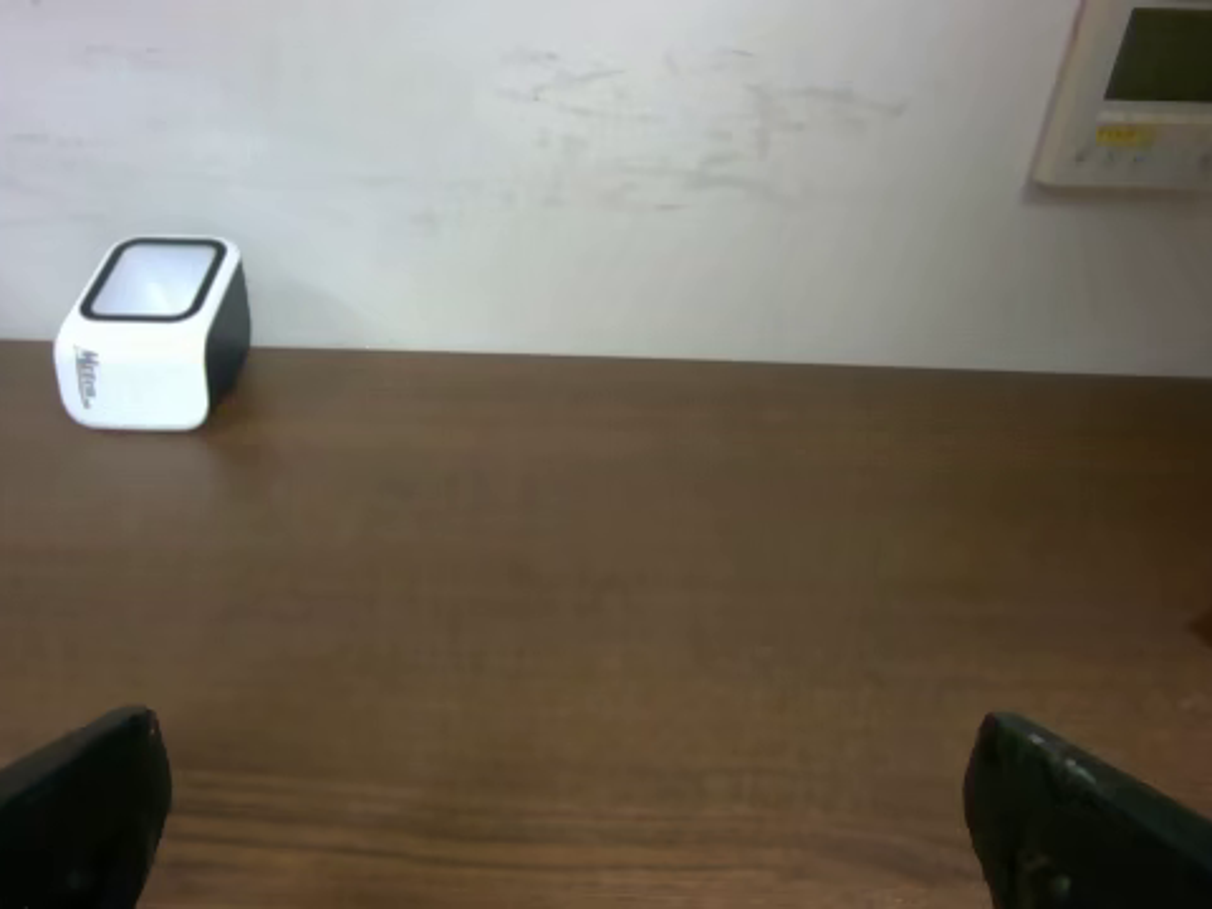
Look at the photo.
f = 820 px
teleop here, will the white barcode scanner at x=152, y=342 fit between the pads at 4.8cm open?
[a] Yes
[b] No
[b]
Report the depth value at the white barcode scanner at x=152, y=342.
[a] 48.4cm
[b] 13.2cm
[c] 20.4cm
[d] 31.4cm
[a]
